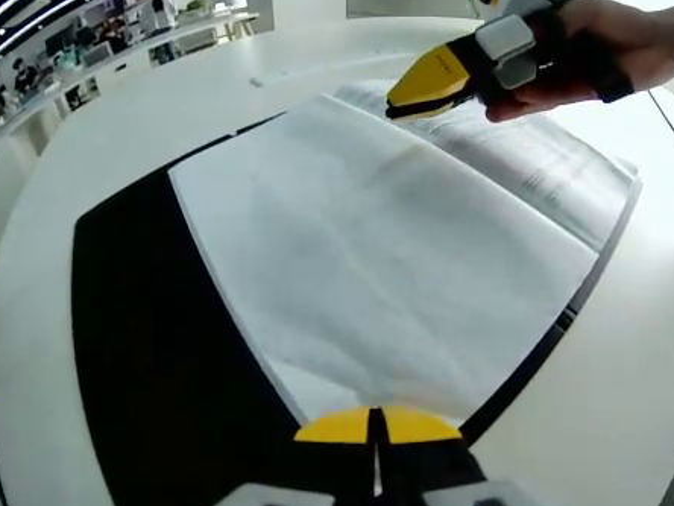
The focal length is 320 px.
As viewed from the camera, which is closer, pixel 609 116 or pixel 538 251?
pixel 538 251

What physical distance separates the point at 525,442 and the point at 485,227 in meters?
0.124

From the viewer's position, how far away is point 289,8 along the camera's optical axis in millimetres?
2104

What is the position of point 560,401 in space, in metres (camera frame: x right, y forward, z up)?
(0.101, 0.109, -0.069)

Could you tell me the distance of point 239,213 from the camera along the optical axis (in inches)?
8.18

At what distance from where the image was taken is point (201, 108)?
14.60 inches

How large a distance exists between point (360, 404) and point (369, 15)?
146.57 inches

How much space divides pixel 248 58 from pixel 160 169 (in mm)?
425

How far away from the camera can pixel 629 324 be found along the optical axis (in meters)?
0.126

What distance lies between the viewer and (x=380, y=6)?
101.39 inches

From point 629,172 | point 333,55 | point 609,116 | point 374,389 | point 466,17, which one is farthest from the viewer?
point 466,17

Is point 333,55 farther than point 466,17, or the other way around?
point 466,17

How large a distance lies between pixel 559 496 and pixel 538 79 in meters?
0.244

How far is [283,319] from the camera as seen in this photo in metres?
0.152

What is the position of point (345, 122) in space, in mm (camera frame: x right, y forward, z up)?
(5, 272, 118)

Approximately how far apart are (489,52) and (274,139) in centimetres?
19.1

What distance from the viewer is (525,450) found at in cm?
9.8

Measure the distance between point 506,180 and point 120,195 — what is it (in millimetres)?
332

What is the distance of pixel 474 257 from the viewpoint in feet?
0.537

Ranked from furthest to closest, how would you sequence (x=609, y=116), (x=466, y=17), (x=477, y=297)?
(x=466, y=17) > (x=609, y=116) > (x=477, y=297)

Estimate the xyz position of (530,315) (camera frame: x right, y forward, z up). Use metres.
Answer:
(0.096, 0.137, -0.031)

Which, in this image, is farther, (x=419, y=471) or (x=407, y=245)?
(x=407, y=245)

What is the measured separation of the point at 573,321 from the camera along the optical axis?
135 millimetres
